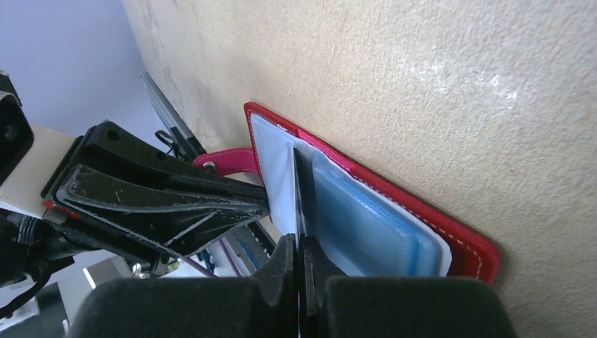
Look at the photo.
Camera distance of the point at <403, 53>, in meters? approx. 0.086 m
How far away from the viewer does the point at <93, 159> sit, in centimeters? approx. 19.5 cm
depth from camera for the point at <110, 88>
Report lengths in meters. approx. 0.596 m
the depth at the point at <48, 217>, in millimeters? approx. 176 mm
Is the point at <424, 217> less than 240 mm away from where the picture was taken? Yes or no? yes
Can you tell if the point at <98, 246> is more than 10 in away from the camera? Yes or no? no
